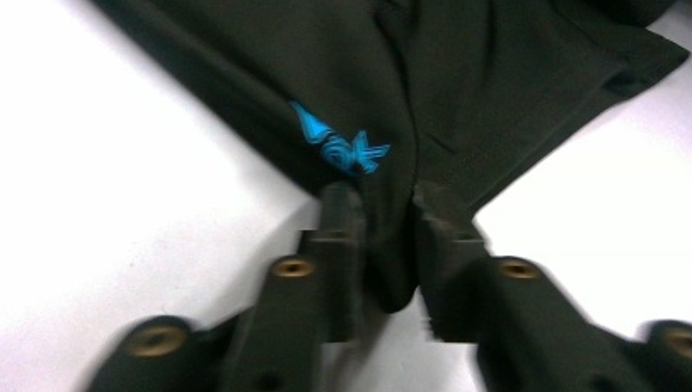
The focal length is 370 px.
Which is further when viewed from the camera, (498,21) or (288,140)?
(498,21)

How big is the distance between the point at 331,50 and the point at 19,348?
11.0 centimetres

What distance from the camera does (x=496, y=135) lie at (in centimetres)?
12.2

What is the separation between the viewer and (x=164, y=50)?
0.115 metres

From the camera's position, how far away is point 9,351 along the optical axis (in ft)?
0.283

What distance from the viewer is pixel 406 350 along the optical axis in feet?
0.330

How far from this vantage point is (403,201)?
98 mm

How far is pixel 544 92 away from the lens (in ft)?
0.440

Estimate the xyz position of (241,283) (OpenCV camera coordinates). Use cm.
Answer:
(-2.9, 2.4, 10.2)

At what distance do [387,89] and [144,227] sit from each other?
8.0cm

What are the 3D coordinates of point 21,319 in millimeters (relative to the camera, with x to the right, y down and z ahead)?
(-78, 30, 89)

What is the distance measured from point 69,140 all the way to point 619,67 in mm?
199

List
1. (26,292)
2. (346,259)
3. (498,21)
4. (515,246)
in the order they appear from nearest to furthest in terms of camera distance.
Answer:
(346,259) → (26,292) → (515,246) → (498,21)

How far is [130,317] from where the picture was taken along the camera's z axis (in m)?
0.093

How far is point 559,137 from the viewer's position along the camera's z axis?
136 millimetres

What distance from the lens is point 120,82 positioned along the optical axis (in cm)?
12.4

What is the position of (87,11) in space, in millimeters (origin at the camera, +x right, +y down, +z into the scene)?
(-93, -66, 133)

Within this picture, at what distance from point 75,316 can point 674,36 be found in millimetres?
286

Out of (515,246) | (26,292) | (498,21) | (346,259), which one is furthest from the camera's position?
(498,21)

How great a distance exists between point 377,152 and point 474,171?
0.034 m

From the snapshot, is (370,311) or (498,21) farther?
(498,21)

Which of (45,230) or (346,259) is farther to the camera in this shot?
(45,230)

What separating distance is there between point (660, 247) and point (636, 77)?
0.078 m
